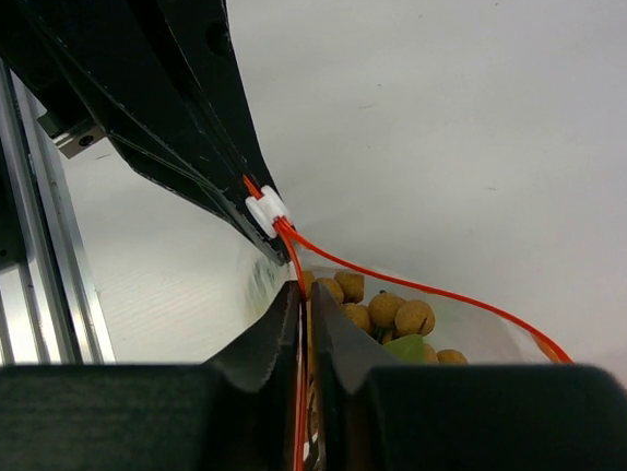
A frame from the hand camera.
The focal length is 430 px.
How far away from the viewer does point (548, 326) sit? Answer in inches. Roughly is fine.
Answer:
About 15in.
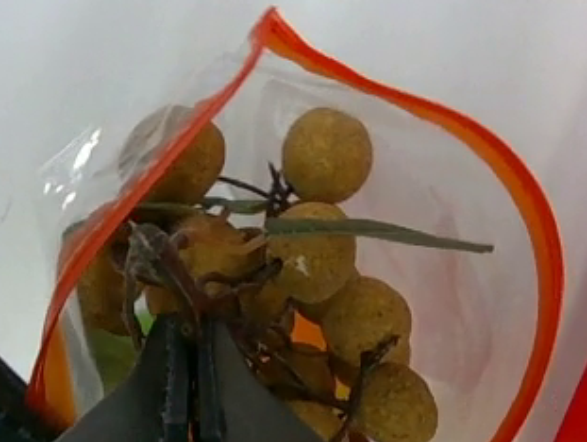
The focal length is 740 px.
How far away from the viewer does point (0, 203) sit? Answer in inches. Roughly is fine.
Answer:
About 18in.
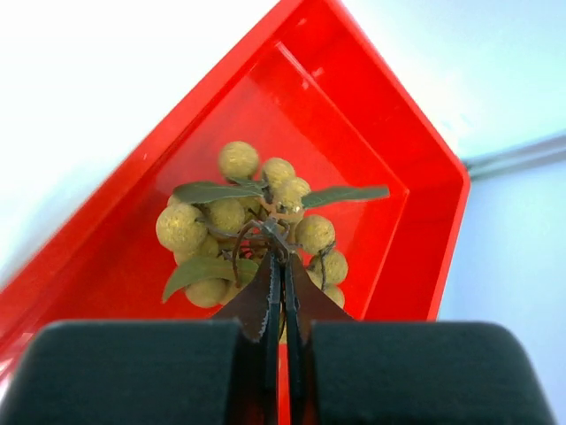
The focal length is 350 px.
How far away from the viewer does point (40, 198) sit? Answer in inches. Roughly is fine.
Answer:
About 9in.
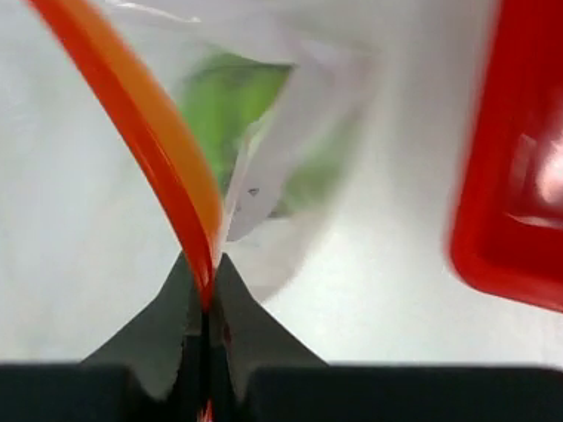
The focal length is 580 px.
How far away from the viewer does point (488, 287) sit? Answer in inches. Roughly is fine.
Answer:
About 10in.
